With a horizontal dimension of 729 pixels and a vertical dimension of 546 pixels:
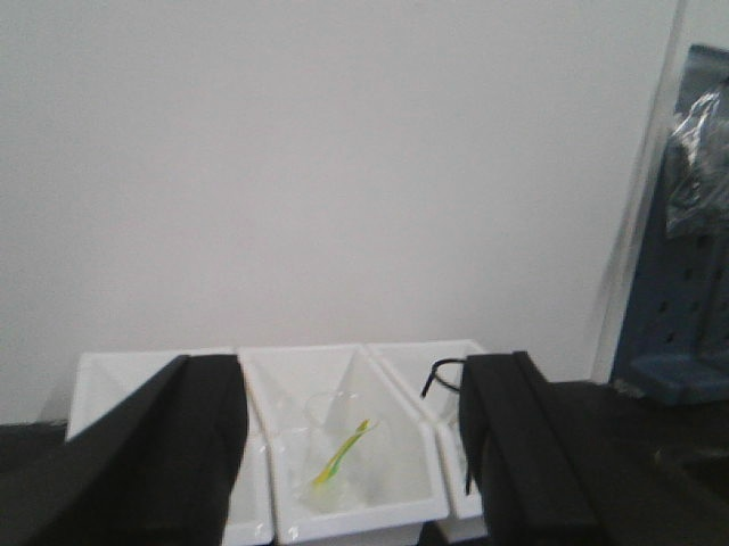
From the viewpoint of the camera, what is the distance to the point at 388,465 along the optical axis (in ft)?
1.793

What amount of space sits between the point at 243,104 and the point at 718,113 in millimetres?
640

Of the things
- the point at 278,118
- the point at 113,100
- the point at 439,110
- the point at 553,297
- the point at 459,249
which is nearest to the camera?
the point at 113,100

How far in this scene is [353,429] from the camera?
0.597 meters

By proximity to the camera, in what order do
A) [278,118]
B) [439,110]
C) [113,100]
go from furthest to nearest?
[439,110], [278,118], [113,100]

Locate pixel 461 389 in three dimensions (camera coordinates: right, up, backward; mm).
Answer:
(22, -28, -114)

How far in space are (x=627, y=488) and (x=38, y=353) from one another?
0.674 m

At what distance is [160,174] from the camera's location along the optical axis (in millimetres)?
621

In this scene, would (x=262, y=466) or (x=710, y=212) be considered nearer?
(x=262, y=466)

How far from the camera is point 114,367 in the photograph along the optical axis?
60.3 centimetres

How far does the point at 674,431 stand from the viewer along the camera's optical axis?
31.93 inches

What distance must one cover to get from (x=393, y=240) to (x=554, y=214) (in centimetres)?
26.4

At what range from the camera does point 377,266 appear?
0.753 m

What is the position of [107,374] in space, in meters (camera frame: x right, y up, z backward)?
(-0.258, -0.133, -0.601)

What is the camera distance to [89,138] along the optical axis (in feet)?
1.923

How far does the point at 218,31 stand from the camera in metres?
0.603

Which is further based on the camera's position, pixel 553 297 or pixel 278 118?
pixel 553 297

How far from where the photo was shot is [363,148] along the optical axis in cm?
69.9

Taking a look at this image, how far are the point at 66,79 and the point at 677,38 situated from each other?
0.764m

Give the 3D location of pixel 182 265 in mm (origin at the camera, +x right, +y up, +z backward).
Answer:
(-196, -18, -658)

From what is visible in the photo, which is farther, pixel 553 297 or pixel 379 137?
pixel 553 297

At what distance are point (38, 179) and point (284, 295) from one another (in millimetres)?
301

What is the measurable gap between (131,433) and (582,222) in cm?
87.3
